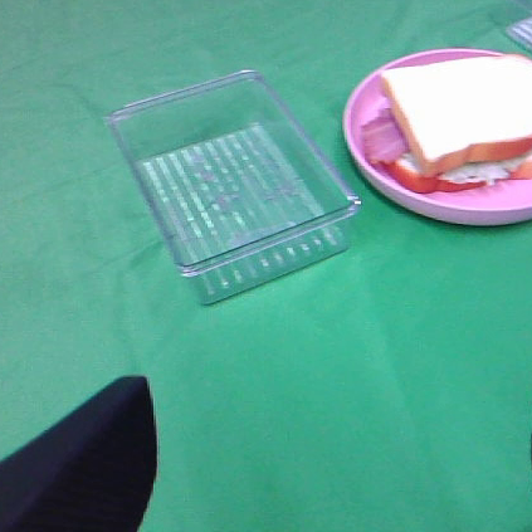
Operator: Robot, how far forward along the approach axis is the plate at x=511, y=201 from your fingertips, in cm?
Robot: Around 36.9 centimetres forward.
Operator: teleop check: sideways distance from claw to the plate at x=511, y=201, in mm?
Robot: It's 139 millimetres right.
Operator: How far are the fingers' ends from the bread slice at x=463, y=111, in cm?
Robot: It's 41.0 centimetres.
